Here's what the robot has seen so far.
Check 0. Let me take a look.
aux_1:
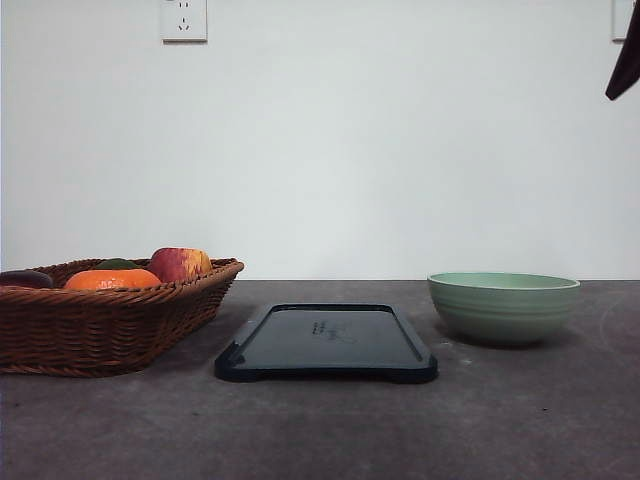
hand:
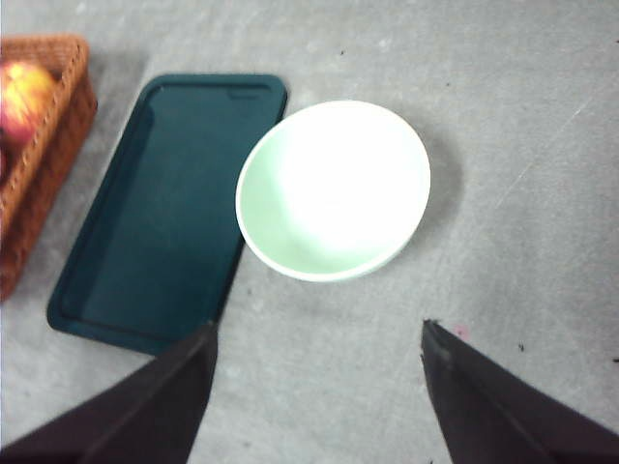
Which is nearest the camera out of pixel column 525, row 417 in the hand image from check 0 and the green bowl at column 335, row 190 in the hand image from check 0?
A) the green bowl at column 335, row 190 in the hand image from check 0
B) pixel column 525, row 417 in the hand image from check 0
B)
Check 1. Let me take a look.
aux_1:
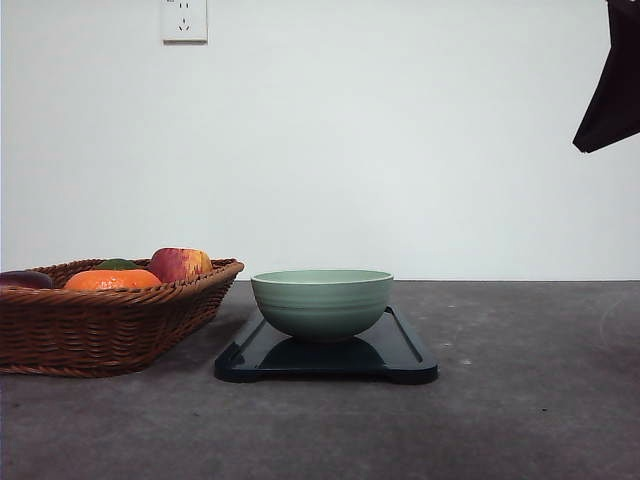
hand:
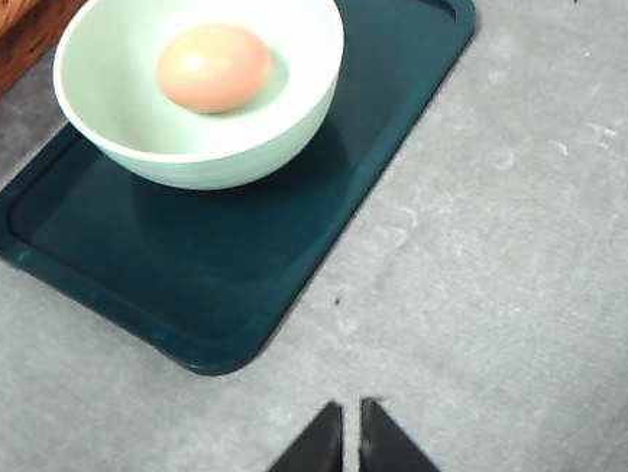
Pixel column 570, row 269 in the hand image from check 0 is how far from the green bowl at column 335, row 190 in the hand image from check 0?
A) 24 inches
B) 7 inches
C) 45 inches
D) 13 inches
B)
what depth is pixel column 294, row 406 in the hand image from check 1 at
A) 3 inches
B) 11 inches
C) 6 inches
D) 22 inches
B)
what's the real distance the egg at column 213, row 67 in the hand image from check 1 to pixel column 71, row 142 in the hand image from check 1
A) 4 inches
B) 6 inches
A)
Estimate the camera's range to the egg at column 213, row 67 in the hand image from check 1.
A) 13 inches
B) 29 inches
A)
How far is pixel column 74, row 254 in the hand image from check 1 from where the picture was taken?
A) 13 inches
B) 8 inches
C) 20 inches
A)
